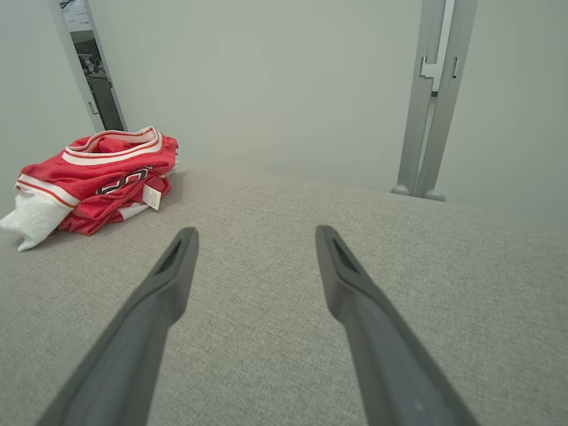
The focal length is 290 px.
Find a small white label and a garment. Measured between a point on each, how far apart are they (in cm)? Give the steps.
Small white label: at (152, 196), depth: about 39.6 cm
Garment: at (78, 190), depth: about 36.0 cm
Difference in the image plane: about 8.1 cm
Depth difference = 39.6 - 36.0 = 3.6 cm
Straight-line distance = sqrt(difference in the image plane^2 + depth difference^2) = sqrt(8.1^2 + 3.6^2) = 8.9 cm
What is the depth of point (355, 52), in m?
0.580
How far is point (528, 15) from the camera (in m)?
0.422
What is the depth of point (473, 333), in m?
0.196
